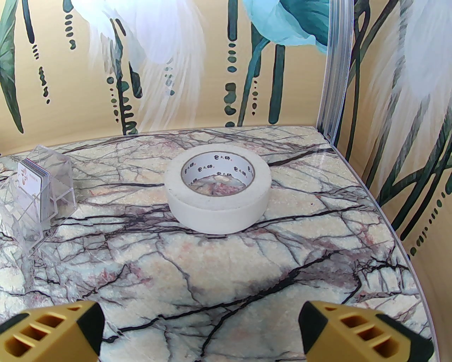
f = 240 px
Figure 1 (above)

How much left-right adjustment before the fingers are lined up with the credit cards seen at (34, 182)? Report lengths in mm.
Left by 201 mm.

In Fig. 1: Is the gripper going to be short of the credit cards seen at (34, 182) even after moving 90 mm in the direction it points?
Yes.

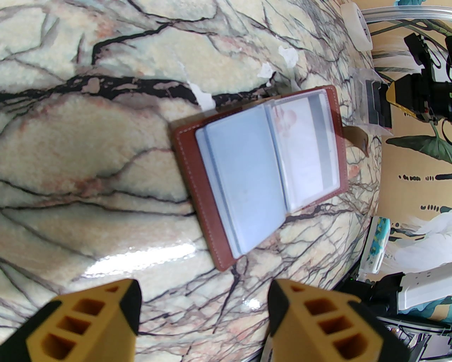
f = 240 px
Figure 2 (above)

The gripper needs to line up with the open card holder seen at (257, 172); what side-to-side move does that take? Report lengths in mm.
Right by 45 mm.

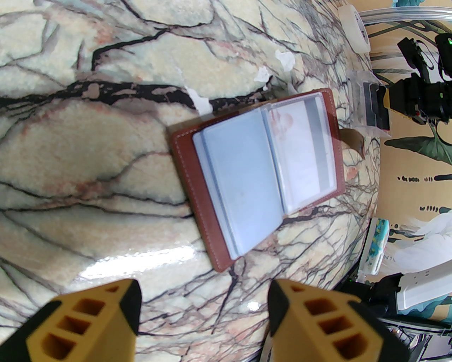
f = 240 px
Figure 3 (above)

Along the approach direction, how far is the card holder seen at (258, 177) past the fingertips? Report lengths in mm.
Roughly 86 mm.

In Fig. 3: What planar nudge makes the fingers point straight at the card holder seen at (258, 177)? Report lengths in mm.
Right by 47 mm; up by 3 mm.

